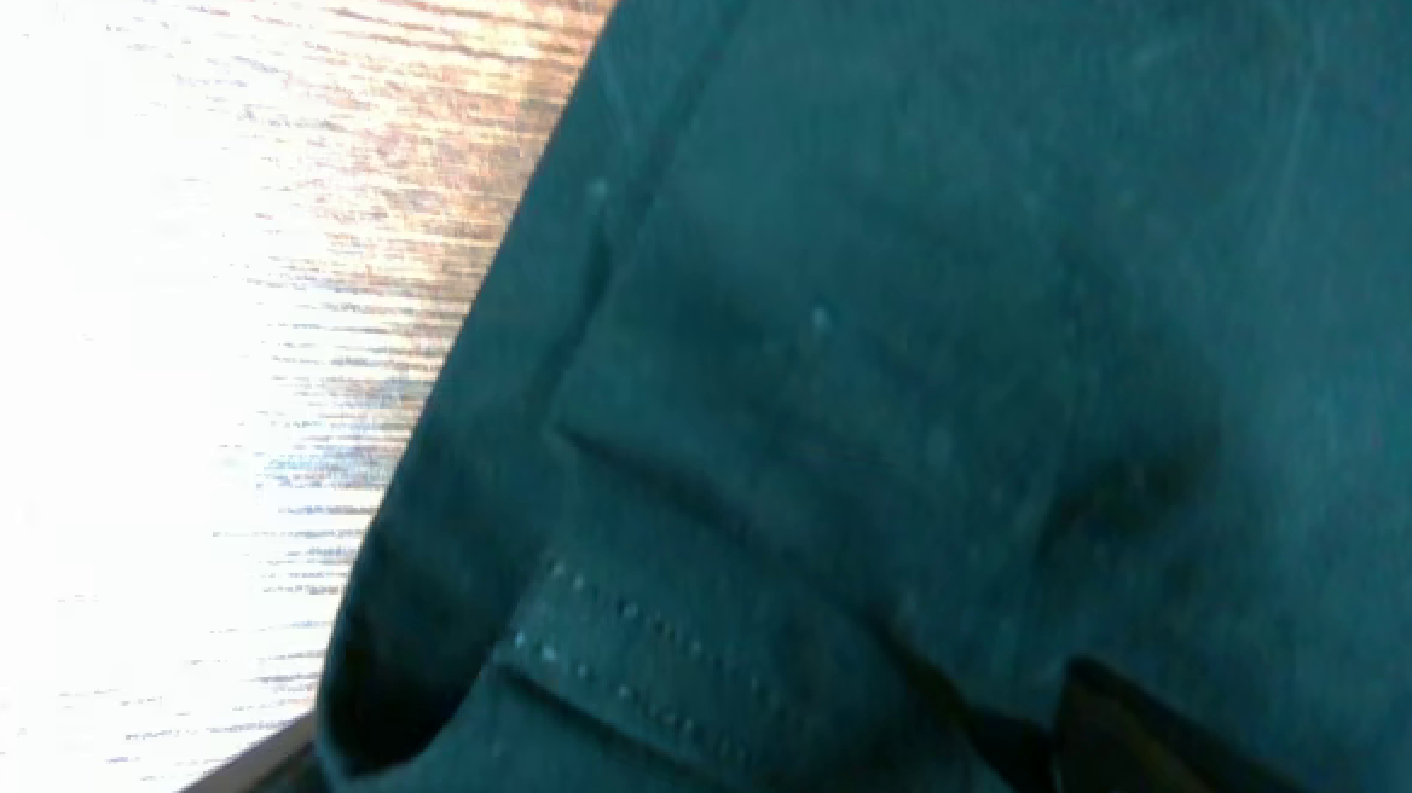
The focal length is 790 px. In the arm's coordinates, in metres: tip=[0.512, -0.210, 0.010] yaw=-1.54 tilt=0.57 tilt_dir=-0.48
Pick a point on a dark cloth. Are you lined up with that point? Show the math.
Dark cloth: at (985, 366)
Going straight down, the gripper lands at: (741, 693)
Gap right in the picture ≈ 0.038 m
Gap up in the picture ≈ 0.043 m
Picture right, in the arm's axes = (cos(yaw), sin(yaw)) = (cos(-1.54), sin(-1.54)) = (0.031, -1.000)
Picture up, in the arm's axes = (-sin(yaw), cos(yaw)) = (1.000, 0.031)
Move = gap right × picture right + gap up × picture up = 0.038 × (0.031, -1.000) + 0.043 × (1.000, 0.031) = (0.044, -0.037) m
New position = tip + move = (0.512, -0.210) + (0.044, -0.037) = (0.556, -0.247) m
Distance to move = √(0.044² + (-0.037)²) = 0.057 m
Lined up (within 0.02 m)? 0.057 ≥ 0.02, so no
